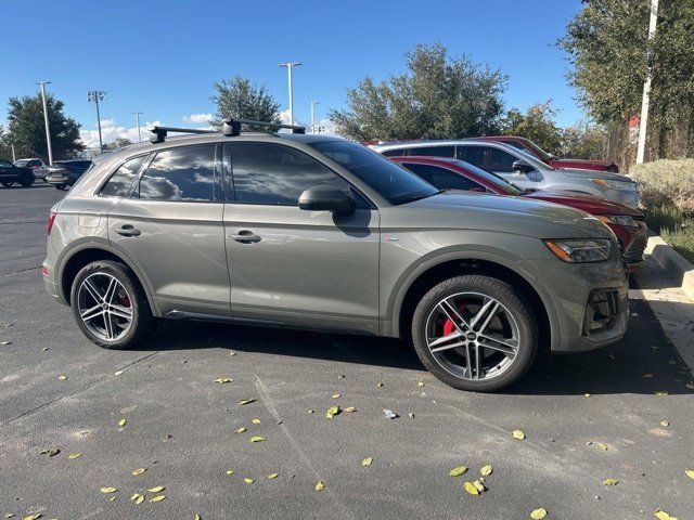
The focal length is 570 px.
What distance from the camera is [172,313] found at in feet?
15.1

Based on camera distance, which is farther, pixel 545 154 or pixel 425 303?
pixel 545 154

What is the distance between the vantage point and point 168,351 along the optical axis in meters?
4.83

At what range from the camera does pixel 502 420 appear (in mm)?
3477

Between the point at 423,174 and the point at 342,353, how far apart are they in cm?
328

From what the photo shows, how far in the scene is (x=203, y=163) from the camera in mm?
4469

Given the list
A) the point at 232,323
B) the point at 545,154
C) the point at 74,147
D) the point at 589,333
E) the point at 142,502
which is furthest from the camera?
the point at 74,147

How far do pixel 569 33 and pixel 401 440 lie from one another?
18.7 metres

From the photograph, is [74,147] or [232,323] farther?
[74,147]

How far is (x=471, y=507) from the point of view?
266cm

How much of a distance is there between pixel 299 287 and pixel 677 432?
2.52 m

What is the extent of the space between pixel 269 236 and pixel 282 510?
1990mm

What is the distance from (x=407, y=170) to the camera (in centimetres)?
489

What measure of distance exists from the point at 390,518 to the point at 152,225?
294cm

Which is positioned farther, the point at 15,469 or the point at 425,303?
the point at 425,303

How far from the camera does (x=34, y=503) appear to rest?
9.12 feet

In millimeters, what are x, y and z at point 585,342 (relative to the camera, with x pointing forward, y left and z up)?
(3596, -1500, -523)

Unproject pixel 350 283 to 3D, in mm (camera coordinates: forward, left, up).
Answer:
(3961, -26, -162)

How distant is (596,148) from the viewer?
56.4 meters

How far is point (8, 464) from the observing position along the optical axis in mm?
3143

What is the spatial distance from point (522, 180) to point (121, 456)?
25.1 ft

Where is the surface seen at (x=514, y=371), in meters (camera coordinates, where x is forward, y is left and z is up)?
(3.71, -1.09, -0.72)

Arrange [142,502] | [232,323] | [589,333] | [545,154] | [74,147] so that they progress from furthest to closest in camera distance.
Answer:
1. [74,147]
2. [545,154]
3. [232,323]
4. [589,333]
5. [142,502]
